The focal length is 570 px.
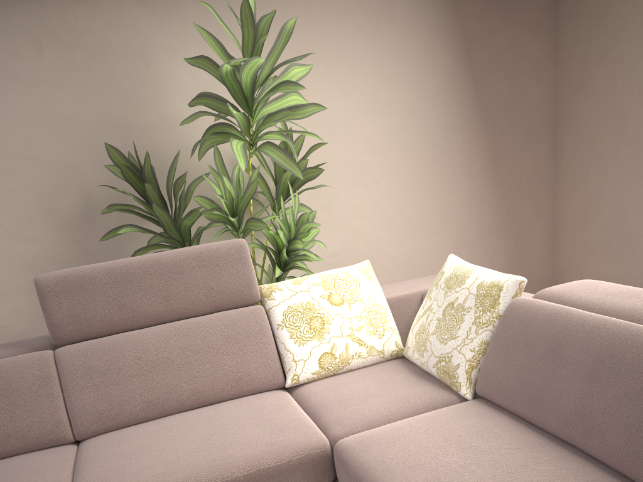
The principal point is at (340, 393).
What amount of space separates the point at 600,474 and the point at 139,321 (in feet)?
5.41

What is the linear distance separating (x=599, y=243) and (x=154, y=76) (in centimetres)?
262

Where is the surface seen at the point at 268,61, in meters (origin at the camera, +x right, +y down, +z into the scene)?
(-0.30, -1.35, 2.32)

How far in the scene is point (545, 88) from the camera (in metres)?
3.43

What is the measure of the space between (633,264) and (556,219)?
2.26ft

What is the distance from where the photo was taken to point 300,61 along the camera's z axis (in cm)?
292

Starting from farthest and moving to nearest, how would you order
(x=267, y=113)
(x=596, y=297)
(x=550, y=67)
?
(x=550, y=67), (x=267, y=113), (x=596, y=297)

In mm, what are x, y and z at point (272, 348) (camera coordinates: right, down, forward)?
(-268, -176, 2223)

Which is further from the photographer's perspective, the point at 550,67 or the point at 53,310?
the point at 550,67

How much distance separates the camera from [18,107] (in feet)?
8.46

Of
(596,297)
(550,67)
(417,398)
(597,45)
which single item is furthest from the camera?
(550,67)

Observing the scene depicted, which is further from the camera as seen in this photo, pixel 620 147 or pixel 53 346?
pixel 620 147

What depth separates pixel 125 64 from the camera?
2.67 m

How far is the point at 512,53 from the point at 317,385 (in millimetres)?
2475

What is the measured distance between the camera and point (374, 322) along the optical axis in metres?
2.29

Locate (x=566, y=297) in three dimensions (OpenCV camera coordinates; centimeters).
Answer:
(69, -29, 174)

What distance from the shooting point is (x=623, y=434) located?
4.41 ft

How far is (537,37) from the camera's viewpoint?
10.9 feet

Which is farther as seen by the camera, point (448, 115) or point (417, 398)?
point (448, 115)

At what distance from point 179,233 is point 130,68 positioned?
0.85m

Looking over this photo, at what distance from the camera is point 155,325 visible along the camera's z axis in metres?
2.18

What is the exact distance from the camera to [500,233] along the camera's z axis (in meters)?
3.63

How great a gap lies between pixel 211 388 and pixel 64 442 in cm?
54
